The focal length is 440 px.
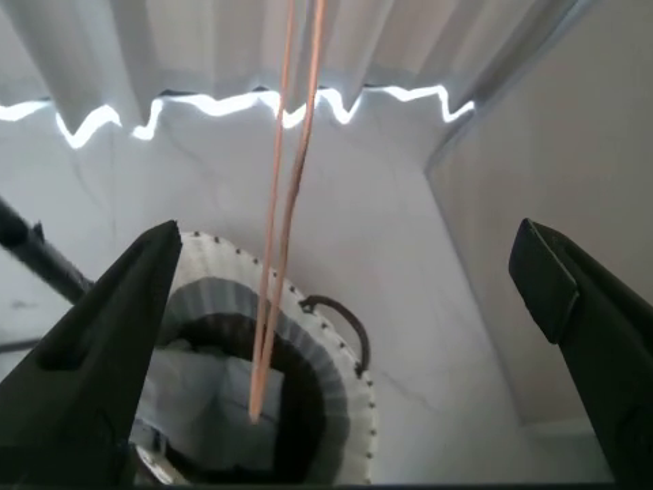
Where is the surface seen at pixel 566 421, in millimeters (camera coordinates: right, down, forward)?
(557, 409, 1026)

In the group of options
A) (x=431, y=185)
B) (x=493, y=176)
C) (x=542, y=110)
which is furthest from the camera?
(x=431, y=185)

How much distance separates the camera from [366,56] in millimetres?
1207

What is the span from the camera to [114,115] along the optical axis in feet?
4.04

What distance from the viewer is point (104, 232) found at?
111.4cm

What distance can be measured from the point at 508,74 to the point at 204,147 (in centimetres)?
84.7

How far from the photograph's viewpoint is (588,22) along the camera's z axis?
892 mm

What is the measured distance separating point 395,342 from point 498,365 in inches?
11.59

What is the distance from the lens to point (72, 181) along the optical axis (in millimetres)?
1145

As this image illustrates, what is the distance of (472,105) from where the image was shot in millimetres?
1427

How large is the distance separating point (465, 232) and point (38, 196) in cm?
115.8

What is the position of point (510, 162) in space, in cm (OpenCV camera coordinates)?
(45.8, -20.5, 110.3)

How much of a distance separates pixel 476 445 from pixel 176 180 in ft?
3.46

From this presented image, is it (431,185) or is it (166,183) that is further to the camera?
(431,185)

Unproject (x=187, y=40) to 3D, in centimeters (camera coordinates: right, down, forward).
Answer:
(-34.5, -50.6, 107.2)

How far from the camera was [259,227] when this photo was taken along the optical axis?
1.21m

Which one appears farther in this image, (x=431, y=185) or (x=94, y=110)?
(x=431, y=185)

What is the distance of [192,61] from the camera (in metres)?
1.15

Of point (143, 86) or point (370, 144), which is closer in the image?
point (143, 86)

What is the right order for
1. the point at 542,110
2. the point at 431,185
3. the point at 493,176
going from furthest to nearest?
1. the point at 431,185
2. the point at 493,176
3. the point at 542,110

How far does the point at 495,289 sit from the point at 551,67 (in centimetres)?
55.1

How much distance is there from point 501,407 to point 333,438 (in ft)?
1.83

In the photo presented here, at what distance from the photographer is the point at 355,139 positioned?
138.8cm
